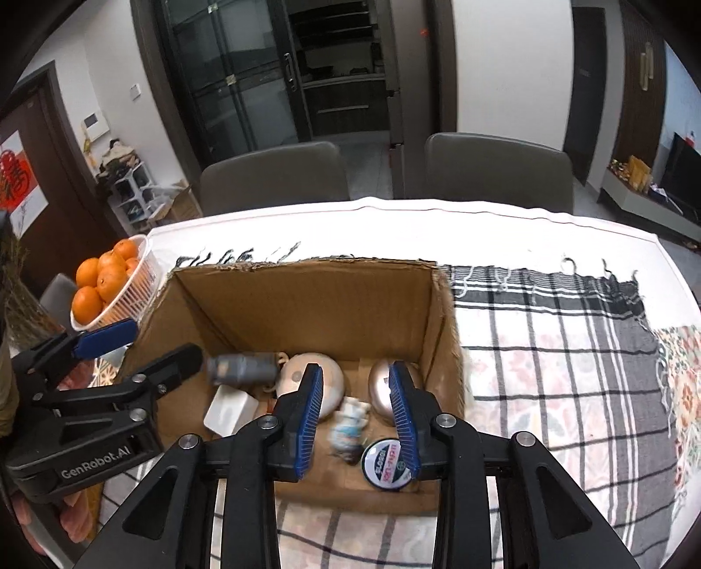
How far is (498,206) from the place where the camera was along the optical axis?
1.450 ft

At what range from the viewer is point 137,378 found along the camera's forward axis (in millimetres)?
88

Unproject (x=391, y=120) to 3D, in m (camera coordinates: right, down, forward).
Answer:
(0.197, -0.988, 1.225)

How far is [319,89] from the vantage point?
2.35 metres

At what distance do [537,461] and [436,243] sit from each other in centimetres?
38.2

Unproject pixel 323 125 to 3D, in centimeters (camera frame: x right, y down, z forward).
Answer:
(-37.7, -209.3, 270.7)

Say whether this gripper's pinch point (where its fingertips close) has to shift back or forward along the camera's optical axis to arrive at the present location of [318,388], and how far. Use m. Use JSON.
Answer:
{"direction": "back", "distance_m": 0.021}

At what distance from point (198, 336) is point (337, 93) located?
10.486 feet

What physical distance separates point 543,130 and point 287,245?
4.338 ft

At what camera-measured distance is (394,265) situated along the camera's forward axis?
17.5 cm

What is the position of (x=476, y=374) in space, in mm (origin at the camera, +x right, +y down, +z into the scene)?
(132, 79, 264)

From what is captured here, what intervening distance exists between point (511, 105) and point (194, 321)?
1385 mm

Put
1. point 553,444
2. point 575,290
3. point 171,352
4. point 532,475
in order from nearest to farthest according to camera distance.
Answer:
1. point 532,475
2. point 171,352
3. point 553,444
4. point 575,290

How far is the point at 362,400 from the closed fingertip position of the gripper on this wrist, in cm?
14.2

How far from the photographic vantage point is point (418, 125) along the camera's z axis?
1198mm

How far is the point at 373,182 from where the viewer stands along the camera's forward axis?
6.469 feet

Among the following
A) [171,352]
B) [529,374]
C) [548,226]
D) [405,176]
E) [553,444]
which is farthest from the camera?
[405,176]

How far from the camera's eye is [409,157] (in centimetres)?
137.7

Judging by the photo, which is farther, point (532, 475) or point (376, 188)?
point (376, 188)

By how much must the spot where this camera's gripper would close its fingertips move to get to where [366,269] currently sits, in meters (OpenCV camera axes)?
(0.007, -0.058, 0.052)

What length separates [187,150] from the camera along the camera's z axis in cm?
121.7

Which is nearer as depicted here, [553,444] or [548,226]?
[553,444]

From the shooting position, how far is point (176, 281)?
0.686 feet

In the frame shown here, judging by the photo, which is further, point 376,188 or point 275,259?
point 376,188

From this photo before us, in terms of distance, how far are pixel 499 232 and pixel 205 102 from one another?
1.60 m

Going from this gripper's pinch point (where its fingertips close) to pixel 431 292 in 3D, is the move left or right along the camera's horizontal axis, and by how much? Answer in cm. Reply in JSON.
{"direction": "right", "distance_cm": 5.3}

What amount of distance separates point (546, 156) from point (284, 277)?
0.60 m
